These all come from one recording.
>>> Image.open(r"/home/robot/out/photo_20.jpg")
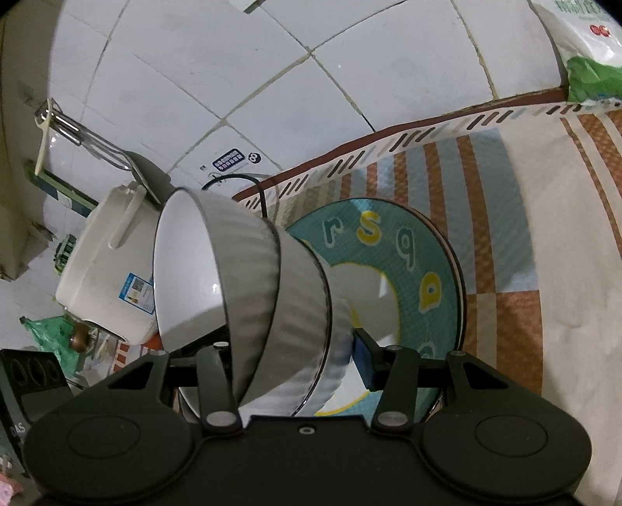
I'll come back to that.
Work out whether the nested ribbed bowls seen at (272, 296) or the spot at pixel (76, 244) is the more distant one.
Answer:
the spot at pixel (76, 244)
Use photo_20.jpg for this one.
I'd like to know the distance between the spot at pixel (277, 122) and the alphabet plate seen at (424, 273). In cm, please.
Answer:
27.6 cm
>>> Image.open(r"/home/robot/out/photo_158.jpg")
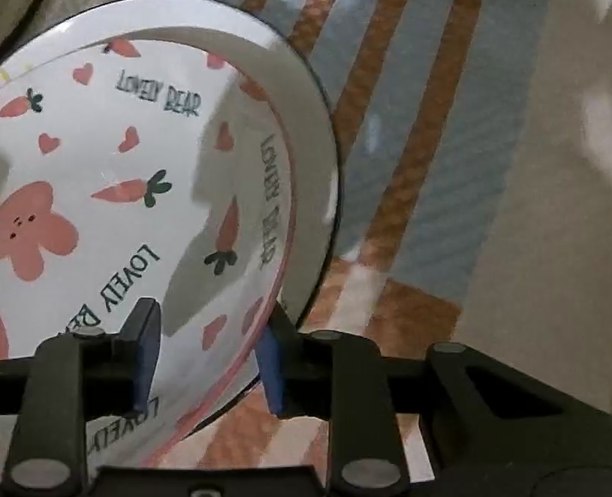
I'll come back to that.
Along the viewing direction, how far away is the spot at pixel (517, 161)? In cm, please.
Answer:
21.1 cm
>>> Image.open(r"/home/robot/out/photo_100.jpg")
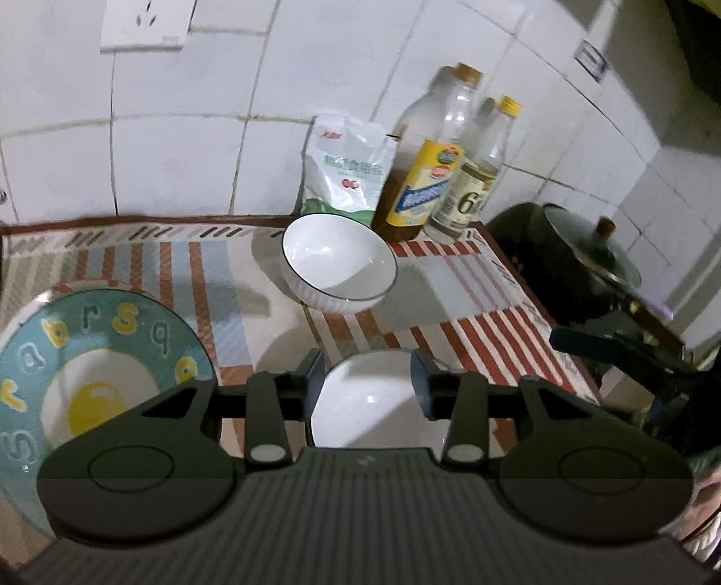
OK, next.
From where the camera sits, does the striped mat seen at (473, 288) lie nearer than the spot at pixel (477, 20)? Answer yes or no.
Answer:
no
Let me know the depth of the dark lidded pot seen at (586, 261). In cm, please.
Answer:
47.3 cm
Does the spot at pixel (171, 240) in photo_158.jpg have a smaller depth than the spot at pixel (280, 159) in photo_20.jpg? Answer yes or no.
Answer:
yes
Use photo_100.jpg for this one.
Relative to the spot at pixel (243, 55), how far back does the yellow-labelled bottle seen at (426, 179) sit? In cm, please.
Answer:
14.6 cm
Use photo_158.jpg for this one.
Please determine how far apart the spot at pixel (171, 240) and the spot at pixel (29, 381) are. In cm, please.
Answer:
11.7 cm
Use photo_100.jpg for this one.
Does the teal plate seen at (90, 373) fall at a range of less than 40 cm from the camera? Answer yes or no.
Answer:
yes
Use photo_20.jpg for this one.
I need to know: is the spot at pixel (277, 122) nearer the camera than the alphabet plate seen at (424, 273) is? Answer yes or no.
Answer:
no
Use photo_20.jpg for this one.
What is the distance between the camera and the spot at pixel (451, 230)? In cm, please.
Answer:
19.9 cm
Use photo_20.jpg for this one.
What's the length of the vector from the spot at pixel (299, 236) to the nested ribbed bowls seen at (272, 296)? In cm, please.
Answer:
15.9 cm
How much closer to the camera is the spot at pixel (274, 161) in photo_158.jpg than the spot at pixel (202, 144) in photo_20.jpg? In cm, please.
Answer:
21.5 cm
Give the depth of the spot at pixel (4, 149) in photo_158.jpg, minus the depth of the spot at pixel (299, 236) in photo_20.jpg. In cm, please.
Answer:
-4.4 cm
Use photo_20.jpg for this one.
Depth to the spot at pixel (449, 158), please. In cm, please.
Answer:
22.5 cm
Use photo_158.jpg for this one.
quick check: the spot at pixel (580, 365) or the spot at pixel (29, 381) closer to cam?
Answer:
the spot at pixel (29, 381)
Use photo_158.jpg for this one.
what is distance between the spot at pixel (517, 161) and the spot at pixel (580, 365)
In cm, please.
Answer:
8.2 cm
